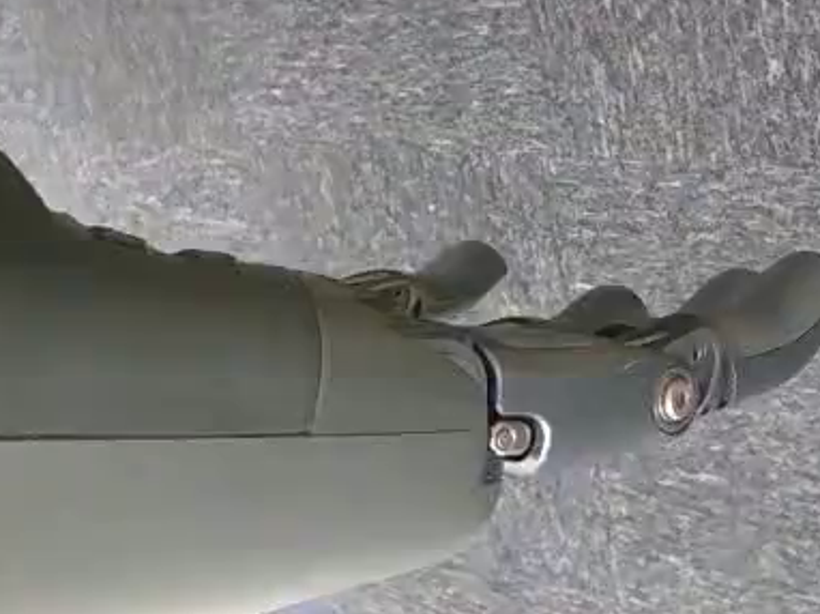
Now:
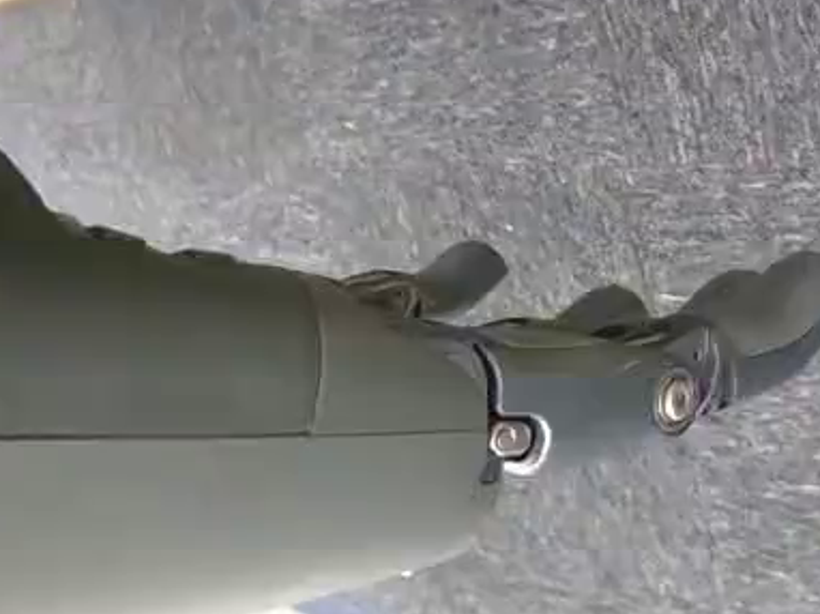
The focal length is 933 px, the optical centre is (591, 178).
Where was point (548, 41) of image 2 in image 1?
[481, 27]
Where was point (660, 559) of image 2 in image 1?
[558, 539]
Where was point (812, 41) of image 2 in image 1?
[736, 50]
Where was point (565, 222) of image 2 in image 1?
[487, 205]
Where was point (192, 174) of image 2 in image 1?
[111, 130]
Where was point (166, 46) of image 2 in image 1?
out of view
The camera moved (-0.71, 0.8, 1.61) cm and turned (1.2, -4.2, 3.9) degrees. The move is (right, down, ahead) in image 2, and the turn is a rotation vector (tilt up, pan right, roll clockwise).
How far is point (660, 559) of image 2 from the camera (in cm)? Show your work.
In image 1: (558, 539)
Lens distortion: small
Corrected for the turn = (558, 539) rotated by (-1.2, 4.2, -3.9) degrees = (652, 561)
Disparity in x = 652 - 660 = -8 px, too small to triangulate
Depth by eye ~ 96.1 cm
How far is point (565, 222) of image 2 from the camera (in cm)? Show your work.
In image 1: (487, 205)
Lens distortion: small
Corrected for the turn = (487, 205) rotated by (-1.2, 4.2, -3.9) degrees = (558, 229)
Disparity in x = 558 - 565 = -7 px, too small to triangulate
Depth by eye ~ 87.7 cm
